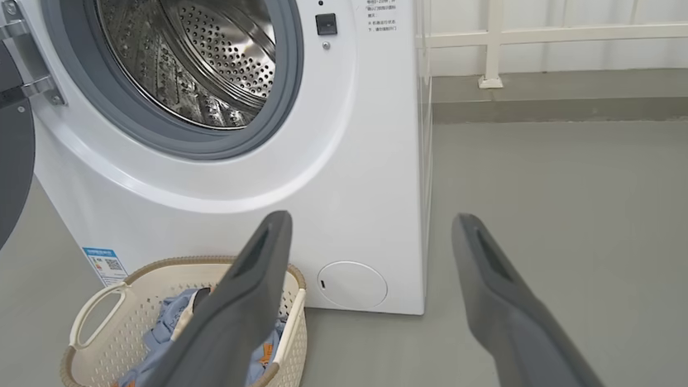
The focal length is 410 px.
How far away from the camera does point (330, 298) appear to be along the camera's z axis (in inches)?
25.40

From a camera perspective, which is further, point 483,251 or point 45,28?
point 45,28

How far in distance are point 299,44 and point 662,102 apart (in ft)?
3.568

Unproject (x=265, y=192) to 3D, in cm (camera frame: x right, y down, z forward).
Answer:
(-10.9, -0.3, 56.6)

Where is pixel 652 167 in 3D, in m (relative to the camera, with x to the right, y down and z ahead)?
(0.706, -0.058, 0.908)

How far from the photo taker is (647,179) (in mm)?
874

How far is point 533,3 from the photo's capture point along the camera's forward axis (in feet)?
3.547

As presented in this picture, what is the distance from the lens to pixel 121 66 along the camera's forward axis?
21.87 inches

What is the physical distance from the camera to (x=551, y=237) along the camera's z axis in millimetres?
769

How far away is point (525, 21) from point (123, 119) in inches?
41.92

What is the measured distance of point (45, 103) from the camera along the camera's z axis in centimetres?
54.0

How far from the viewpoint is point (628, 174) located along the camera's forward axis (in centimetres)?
89.9

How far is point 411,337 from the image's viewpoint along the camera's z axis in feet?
2.068

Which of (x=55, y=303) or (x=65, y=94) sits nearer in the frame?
(x=65, y=94)

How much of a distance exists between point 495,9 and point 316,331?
95.0cm

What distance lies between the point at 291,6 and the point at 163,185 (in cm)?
33.1

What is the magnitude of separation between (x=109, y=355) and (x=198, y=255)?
17.0cm

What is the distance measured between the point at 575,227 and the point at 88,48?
0.852 m

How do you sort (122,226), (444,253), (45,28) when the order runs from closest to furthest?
(45,28), (122,226), (444,253)

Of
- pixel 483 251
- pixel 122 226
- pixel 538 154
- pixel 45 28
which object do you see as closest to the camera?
pixel 483 251

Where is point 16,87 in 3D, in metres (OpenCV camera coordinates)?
(-0.397, -0.128, 0.489)

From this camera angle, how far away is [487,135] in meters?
1.129

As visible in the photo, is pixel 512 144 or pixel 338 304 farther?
pixel 512 144
